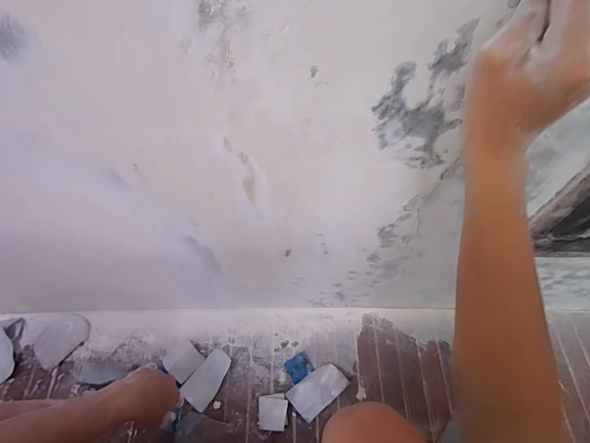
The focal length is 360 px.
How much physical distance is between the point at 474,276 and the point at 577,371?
0.614 meters

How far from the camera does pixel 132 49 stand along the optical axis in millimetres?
254

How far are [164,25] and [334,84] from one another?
12.8 cm

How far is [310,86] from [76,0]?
0.539ft

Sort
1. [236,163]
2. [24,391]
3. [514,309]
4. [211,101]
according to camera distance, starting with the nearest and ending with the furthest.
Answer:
1. [514,309]
2. [211,101]
3. [236,163]
4. [24,391]

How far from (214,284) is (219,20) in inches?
18.20

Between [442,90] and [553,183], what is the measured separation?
0.640 ft

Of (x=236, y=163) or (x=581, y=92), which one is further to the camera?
(x=236, y=163)

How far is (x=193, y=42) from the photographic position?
25.0 centimetres

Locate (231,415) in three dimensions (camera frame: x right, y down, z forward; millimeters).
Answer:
(-111, 337, 632)

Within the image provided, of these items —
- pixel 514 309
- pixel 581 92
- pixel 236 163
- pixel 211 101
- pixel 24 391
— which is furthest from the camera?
pixel 24 391

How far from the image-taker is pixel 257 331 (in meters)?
0.706

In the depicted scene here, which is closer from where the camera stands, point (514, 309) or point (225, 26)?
point (225, 26)

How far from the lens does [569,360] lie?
27.81 inches

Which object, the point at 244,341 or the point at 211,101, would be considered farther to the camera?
the point at 244,341

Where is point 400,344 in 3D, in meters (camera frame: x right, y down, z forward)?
(0.201, 0.235, 0.699)

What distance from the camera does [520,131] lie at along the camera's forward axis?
23.9cm

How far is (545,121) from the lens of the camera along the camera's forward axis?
0.767 ft

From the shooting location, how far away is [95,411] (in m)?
0.390

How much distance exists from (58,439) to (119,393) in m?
0.086

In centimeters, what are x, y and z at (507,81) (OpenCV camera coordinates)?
(13.1, -8.6, 22.4)

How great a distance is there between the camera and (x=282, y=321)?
28.18 inches

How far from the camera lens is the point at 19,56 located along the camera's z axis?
250mm
